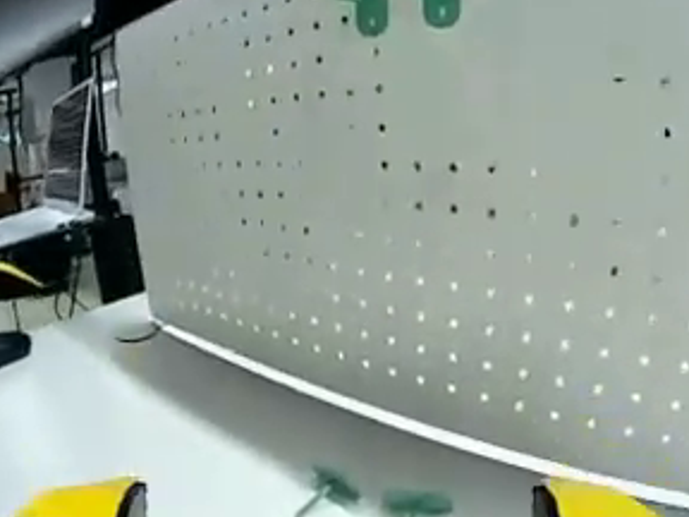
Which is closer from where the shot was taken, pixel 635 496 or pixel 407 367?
pixel 635 496

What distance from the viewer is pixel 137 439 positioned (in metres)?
0.381

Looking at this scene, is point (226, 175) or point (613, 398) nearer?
point (613, 398)

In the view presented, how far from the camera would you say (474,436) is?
34.6 centimetres

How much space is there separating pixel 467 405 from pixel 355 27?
27.5 cm

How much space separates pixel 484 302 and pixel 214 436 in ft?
0.780

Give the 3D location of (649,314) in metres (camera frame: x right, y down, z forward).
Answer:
(0.172, 0.032, 0.247)

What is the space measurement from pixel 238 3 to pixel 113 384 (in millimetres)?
386

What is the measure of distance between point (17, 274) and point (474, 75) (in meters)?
0.341

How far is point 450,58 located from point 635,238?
15.0 cm

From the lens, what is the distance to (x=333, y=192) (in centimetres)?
37.0

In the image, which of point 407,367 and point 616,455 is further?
point 407,367

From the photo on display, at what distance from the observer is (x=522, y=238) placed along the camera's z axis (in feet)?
0.944

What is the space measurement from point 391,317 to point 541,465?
15.5 centimetres

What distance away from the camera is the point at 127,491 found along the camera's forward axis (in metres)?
0.095

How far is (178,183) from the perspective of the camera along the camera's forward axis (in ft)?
1.633

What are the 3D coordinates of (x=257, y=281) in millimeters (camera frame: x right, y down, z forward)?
(-79, 21, 455)

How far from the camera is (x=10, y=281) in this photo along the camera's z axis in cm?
31.4

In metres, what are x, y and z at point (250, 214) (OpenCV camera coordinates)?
(-0.082, -0.039, 0.436)

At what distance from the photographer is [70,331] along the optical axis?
60.5cm

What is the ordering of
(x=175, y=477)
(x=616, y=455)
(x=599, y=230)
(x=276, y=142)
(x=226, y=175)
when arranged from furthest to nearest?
1. (x=226, y=175)
2. (x=276, y=142)
3. (x=175, y=477)
4. (x=616, y=455)
5. (x=599, y=230)

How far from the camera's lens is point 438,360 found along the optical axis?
1.148 ft

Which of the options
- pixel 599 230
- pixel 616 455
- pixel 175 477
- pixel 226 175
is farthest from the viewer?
pixel 226 175
